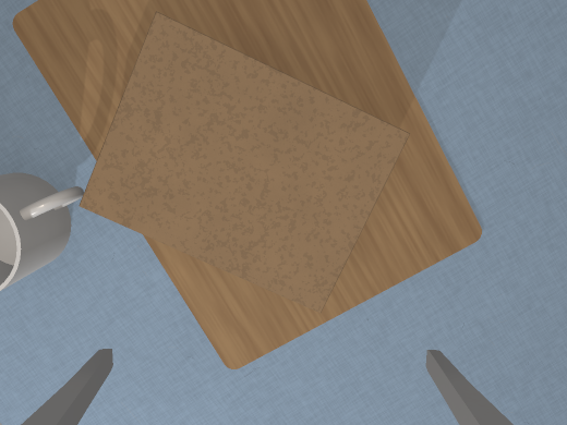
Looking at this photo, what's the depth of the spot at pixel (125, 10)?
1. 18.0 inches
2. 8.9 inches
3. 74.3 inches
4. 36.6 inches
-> 1.
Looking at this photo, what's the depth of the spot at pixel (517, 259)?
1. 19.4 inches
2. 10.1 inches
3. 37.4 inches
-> 1.
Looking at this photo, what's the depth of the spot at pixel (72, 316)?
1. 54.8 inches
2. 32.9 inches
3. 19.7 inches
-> 3.
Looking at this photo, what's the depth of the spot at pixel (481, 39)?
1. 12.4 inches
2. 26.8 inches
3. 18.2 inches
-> 3.
